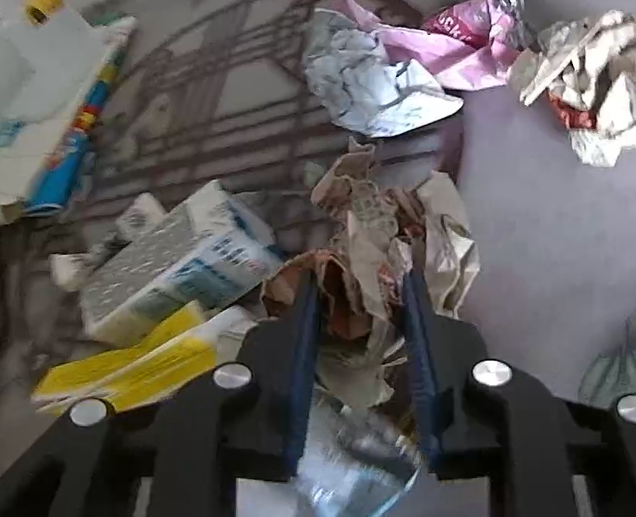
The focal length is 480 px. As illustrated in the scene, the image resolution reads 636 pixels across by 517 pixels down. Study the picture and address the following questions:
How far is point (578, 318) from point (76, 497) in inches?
7.62

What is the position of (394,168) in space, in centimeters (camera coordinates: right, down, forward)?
(4.3, -5.0, 26.3)

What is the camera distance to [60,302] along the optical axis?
355 millimetres

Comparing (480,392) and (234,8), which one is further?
(234,8)

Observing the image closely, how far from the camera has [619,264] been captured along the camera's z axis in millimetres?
183

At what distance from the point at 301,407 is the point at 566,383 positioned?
0.474 ft

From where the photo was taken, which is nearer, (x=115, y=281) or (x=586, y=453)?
(x=586, y=453)

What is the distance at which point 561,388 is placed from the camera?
0.579 ft

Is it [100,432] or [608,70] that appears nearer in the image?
[100,432]

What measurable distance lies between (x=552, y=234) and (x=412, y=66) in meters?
0.116

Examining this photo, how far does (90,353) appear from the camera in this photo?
312 millimetres

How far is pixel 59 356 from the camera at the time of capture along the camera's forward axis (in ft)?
1.077

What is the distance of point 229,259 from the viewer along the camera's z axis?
0.241 metres

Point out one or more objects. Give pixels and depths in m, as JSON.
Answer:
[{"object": "crumpled pale blue paper", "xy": [373, 85], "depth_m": 0.238}, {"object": "pink foil-lined wrapper", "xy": [474, 38], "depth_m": 0.232}, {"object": "cream crumpled paper ball", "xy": [618, 85], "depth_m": 0.157}]

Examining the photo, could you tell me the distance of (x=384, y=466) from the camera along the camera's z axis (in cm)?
16.2

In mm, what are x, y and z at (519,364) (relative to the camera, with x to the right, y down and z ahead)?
(84, 48, 189)

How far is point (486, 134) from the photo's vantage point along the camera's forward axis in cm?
24.4

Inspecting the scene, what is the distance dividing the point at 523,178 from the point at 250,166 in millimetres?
179
